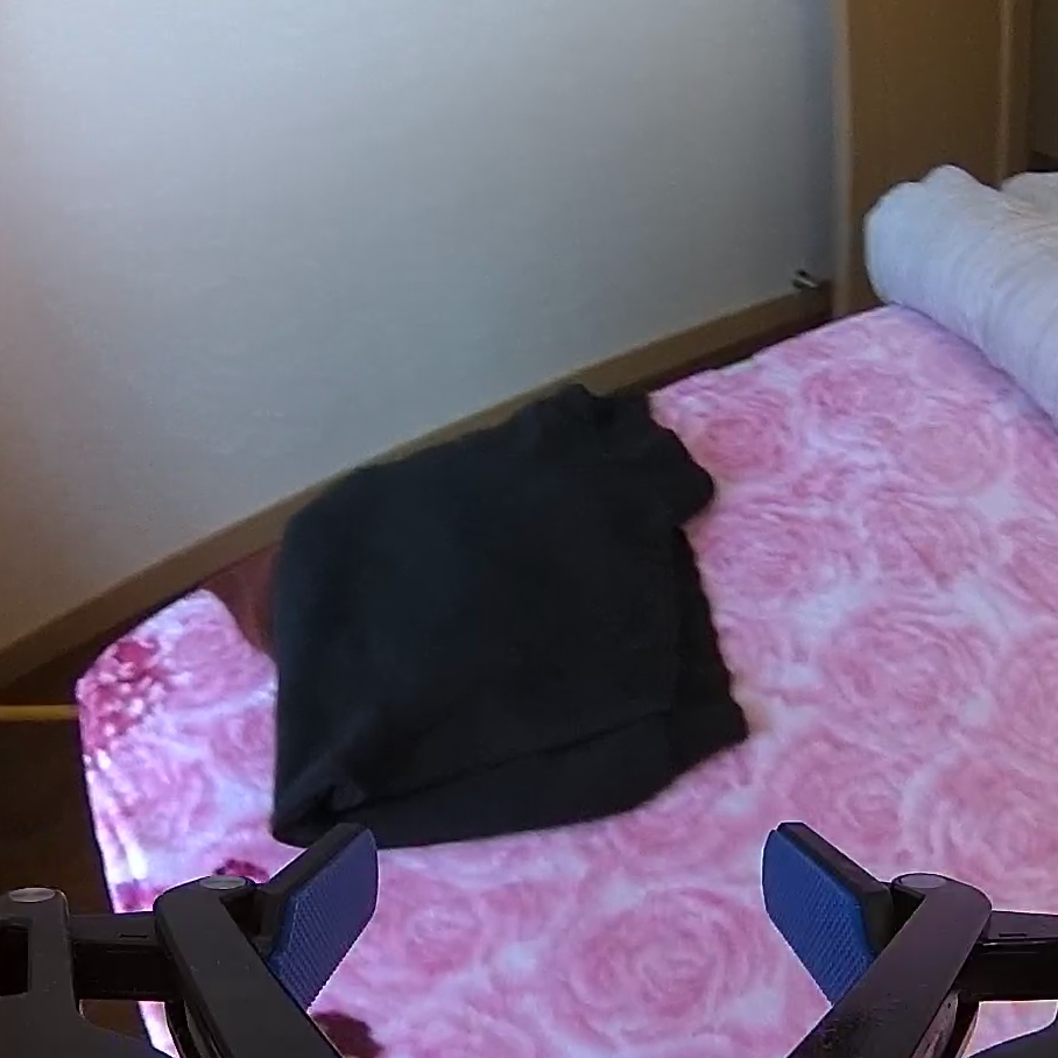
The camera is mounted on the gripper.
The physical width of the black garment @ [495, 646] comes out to 30.0 centimeters.
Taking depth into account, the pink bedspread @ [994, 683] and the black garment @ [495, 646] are 33.4 centimeters apart.
